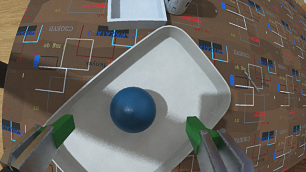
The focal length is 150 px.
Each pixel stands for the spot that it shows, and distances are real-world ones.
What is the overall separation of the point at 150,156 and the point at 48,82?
22.4 cm

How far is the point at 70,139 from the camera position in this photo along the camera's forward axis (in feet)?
0.705

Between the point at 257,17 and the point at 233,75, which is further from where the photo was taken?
the point at 257,17

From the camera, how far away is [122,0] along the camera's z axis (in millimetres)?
266

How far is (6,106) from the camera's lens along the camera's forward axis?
0.638 feet

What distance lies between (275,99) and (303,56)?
35.3 centimetres

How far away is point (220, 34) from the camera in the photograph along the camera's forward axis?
0.303m

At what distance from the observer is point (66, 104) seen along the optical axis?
19.2cm

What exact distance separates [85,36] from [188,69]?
0.201 m

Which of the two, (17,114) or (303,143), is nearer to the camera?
(17,114)

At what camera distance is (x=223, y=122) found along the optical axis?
27.5cm

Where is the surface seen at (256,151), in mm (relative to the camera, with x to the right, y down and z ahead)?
(261, 165, 286)

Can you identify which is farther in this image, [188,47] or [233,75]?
[233,75]

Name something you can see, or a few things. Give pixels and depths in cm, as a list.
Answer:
- tray [173,93]: 25.9 cm
- ball [132,110]: 17.7 cm

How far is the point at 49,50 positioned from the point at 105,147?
20.3 cm

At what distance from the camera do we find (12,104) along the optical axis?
0.651ft

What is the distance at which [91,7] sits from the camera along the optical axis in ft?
0.835

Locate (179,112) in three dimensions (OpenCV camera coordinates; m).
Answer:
(0.048, 0.047, 0.257)
